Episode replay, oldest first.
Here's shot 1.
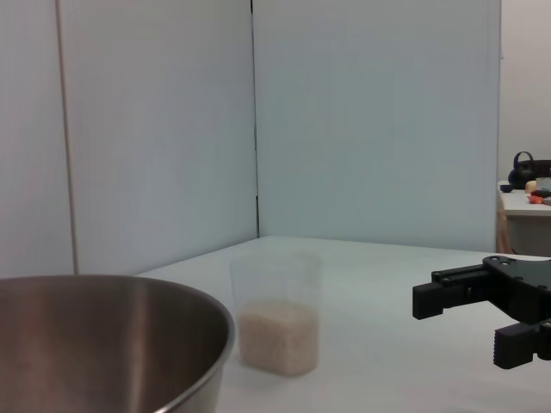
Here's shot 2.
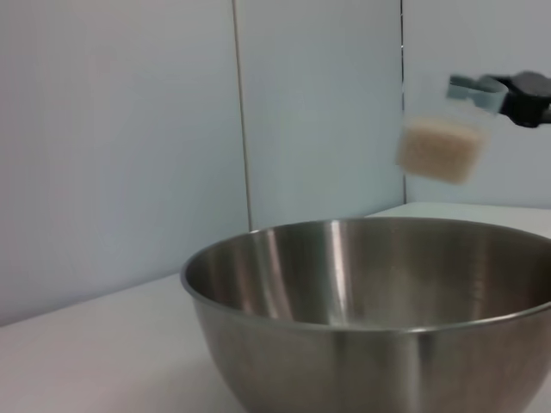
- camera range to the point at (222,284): 12.9 in
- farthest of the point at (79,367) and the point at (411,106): The point at (411,106)
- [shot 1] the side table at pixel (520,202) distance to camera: 61.7 in
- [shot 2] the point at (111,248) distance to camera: 22.4 in
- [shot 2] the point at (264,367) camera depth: 8.6 in
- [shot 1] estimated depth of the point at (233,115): 34.1 in
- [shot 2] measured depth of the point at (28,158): 19.7 in
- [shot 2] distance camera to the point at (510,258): 12.8 in
